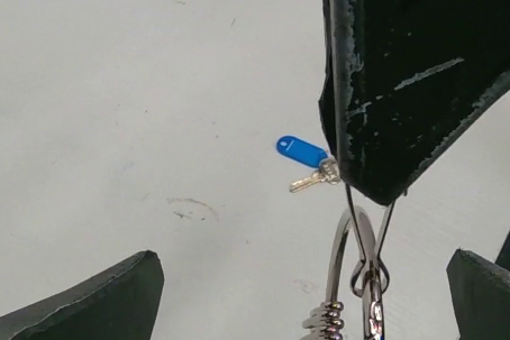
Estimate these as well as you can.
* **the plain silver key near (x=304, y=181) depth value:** 41.4 cm.
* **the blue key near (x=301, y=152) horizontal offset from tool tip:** 1.0 cm left.
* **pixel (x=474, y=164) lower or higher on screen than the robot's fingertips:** Higher.
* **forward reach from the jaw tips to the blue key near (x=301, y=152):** 22.9 cm.
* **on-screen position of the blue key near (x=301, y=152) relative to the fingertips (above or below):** Above.
